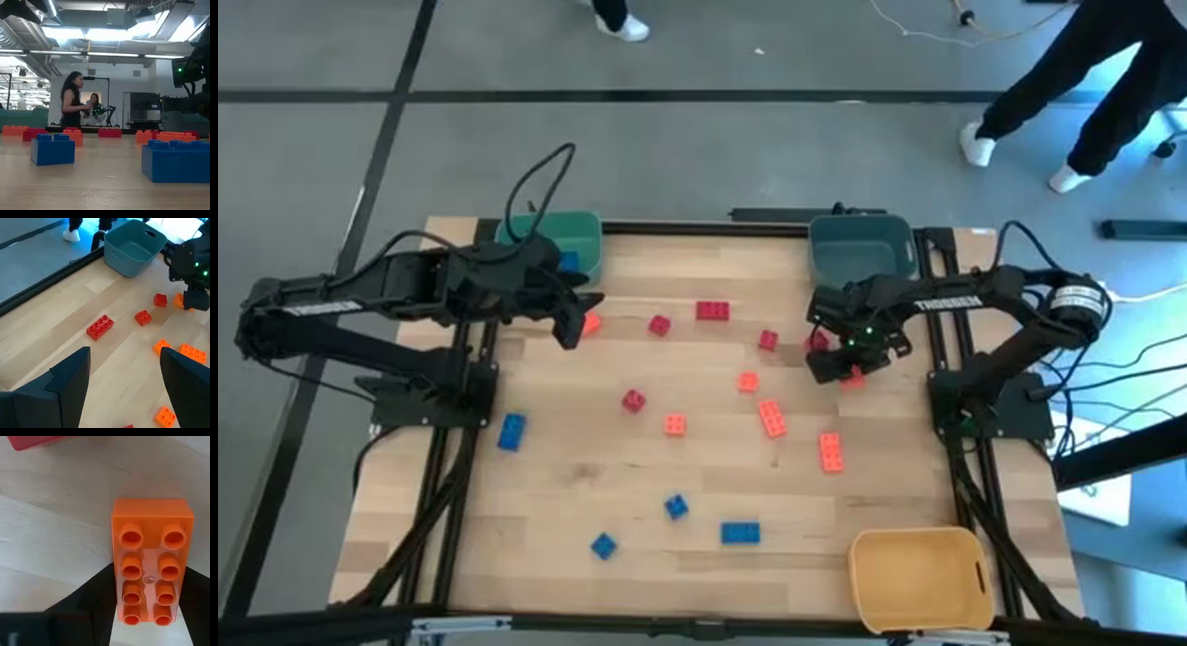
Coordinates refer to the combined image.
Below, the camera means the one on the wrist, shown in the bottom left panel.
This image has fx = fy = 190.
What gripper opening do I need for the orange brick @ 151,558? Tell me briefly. I'd estimate 3.2 cm.
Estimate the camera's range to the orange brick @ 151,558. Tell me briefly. 8.2 cm from the camera.
